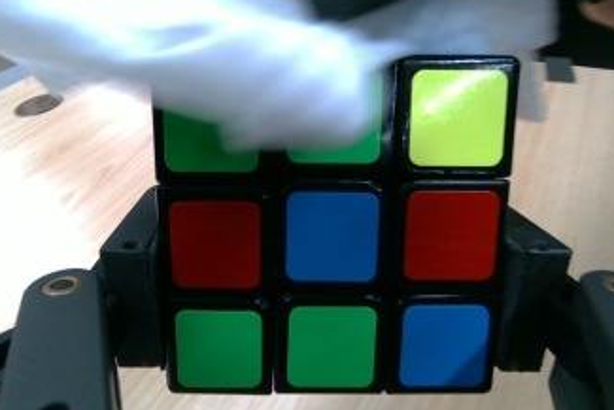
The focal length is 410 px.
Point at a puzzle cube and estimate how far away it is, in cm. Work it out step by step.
Position in the image: (333, 257)
Opposite edges: (159, 224), (503, 224)
Size in pixels = 503 − 159 = 344 px
True size ≈ 5.9 cm
Distance from the camera = focal length × true size / size in pixels = 410 × 5.9 / 344 = 7.0 cm
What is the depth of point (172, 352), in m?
0.076
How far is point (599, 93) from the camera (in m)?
0.324
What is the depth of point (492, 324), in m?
0.070
